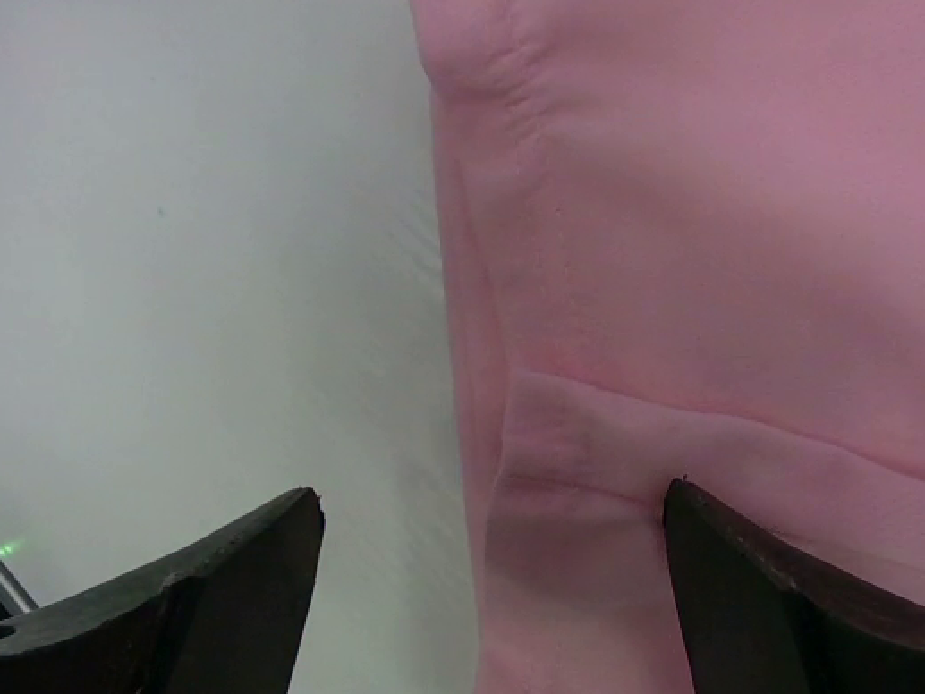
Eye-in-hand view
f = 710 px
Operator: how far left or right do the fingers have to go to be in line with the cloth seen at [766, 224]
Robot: right by 52 mm
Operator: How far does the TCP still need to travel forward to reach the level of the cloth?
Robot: 30 mm
